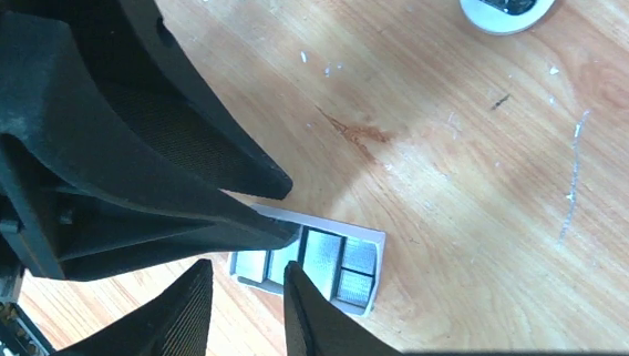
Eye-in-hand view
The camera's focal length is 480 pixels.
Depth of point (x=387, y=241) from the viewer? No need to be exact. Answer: approximately 0.18 meters
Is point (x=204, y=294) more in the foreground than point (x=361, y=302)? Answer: yes
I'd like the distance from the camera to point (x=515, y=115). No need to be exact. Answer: approximately 0.16 meters
